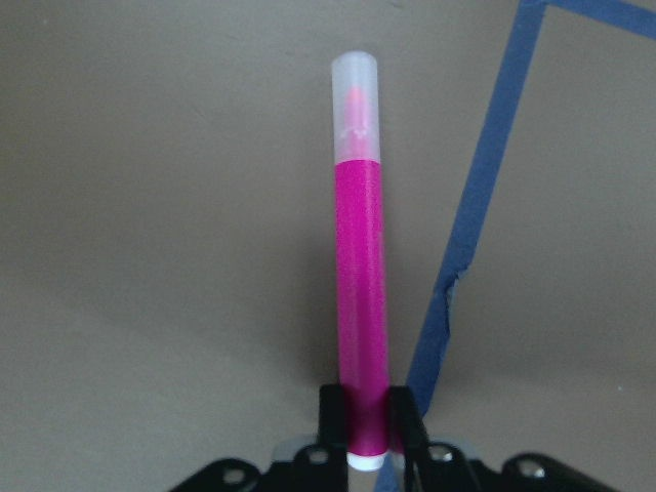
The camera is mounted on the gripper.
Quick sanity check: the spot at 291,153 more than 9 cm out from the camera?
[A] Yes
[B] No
[A] Yes

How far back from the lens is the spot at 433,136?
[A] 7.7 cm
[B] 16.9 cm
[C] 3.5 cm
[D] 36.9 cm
[B] 16.9 cm

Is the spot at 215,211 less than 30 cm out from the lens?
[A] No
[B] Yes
[B] Yes

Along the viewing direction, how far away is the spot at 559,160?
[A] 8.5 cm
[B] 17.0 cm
[B] 17.0 cm

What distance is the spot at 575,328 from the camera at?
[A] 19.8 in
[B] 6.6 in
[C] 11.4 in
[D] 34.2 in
[B] 6.6 in

